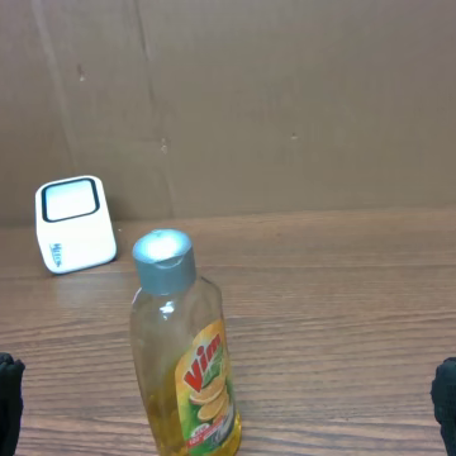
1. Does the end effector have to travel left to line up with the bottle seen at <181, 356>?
Yes
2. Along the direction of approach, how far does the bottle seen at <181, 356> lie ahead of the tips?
10.4 centimetres
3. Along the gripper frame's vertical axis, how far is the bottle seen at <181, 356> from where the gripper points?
8.8 centimetres down
